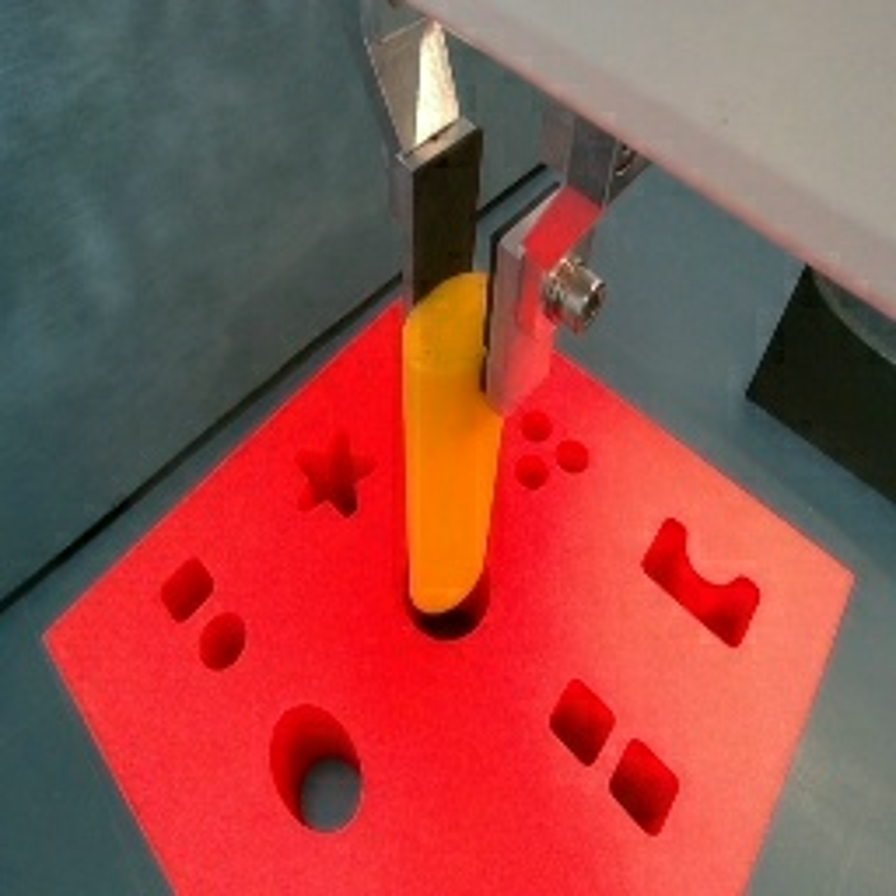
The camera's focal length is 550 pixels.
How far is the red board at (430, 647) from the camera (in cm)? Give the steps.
True size: about 25.3 cm
Edges: (140, 545), (784, 771)
Size in the image = sqrt((784 - 140)^2 + (771 - 545)^2) = 683 px
Distance from the camera = focal length * true size / size in the image = 550 * 25.3 / 683 = 20.4 cm
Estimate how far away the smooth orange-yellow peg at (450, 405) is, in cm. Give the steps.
True size: about 9.8 cm
Edges: (447, 282), (457, 604)
Size in the image = sqrt((457 - 447)^2 + (604 - 282)^2) = 322 px
Distance from the camera = focal length * true size / size in the image = 550 * 9.8 / 322 = 16.7 cm
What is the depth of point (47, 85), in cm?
27.5
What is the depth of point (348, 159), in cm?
35.9
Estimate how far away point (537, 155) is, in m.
0.442
